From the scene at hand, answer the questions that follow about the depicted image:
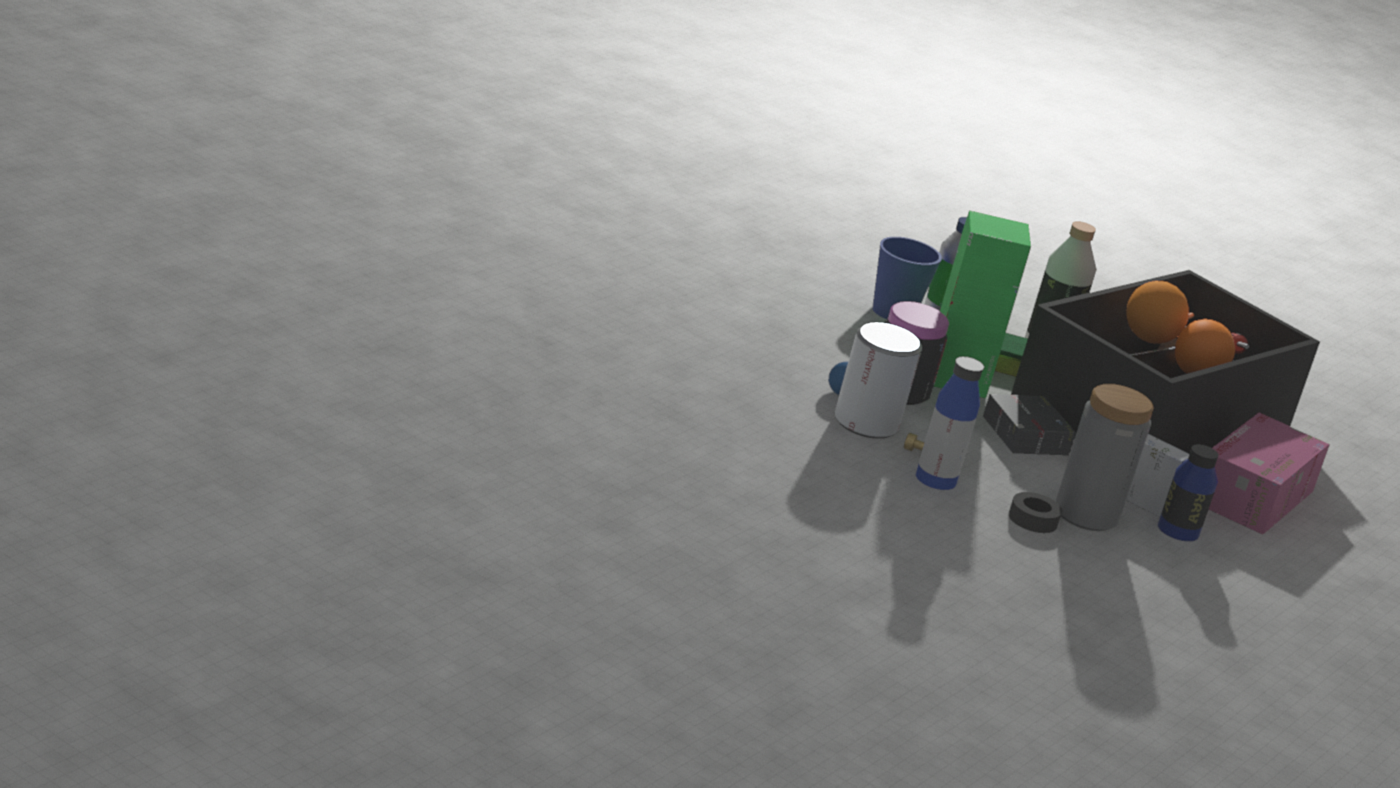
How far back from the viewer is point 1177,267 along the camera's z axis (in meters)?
3.783

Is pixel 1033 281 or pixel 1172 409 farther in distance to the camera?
pixel 1033 281

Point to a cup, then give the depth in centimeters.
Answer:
(903,272), 337.4 centimeters

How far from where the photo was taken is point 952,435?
9.867ft

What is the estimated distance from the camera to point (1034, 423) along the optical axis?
3.167 metres

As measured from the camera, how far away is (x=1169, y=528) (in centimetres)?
305.5

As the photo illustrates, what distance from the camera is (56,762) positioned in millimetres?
2258

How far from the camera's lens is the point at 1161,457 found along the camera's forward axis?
3.074 m

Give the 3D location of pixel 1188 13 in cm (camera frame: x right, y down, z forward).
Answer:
(84.8, -66.0, 487.9)

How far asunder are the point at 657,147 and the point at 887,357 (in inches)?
31.25

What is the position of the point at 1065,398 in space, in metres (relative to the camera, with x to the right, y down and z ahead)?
(0.421, 0.005, 3.237)

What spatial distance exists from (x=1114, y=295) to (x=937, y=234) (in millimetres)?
414

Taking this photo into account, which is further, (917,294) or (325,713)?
(917,294)

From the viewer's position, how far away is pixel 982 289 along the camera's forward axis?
3213 mm

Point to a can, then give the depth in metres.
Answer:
(878, 380), 3.077 metres

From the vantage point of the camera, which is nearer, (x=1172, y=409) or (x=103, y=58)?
(x=1172, y=409)

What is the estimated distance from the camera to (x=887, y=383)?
10.099 ft

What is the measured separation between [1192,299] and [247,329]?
3.843 feet

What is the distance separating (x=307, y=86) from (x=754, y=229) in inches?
24.46
